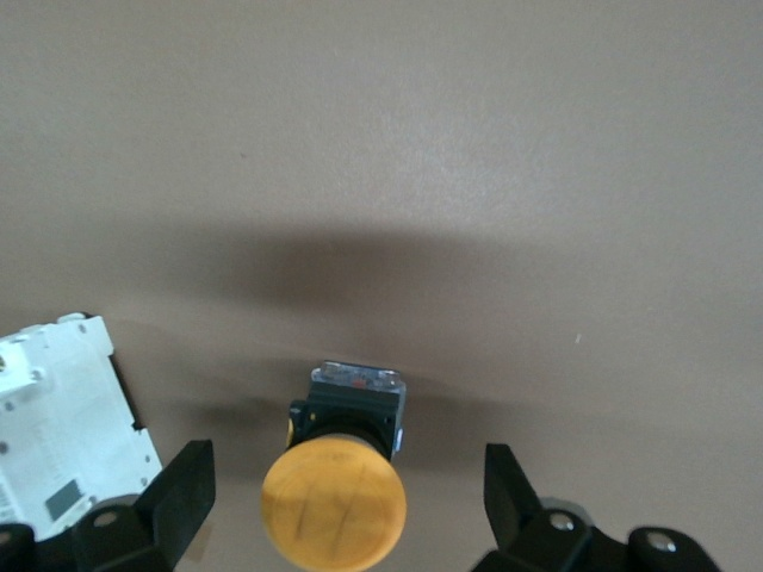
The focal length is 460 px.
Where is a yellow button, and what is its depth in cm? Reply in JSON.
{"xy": [332, 493], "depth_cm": 11.7}
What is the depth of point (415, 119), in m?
0.177
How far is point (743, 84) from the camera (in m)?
0.174
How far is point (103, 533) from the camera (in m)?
0.098
